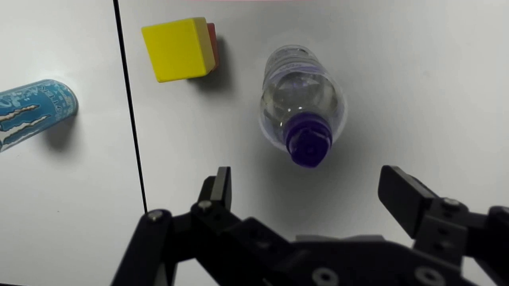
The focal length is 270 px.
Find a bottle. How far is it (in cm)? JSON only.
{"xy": [300, 95], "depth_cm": 20.9}
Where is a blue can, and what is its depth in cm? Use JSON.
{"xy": [39, 107], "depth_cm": 36.9}
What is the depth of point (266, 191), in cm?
48.9
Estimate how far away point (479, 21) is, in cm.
34.9
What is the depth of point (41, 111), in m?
0.371
